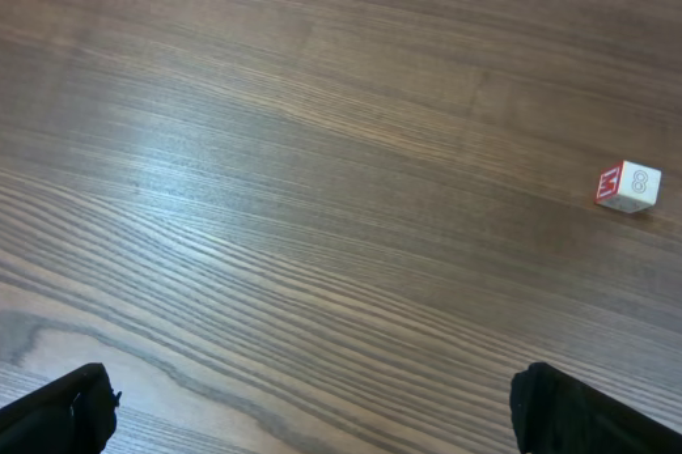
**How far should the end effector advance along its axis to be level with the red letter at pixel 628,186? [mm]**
246mm

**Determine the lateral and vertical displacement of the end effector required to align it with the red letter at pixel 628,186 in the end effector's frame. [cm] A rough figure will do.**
right: 25cm, down: 4cm

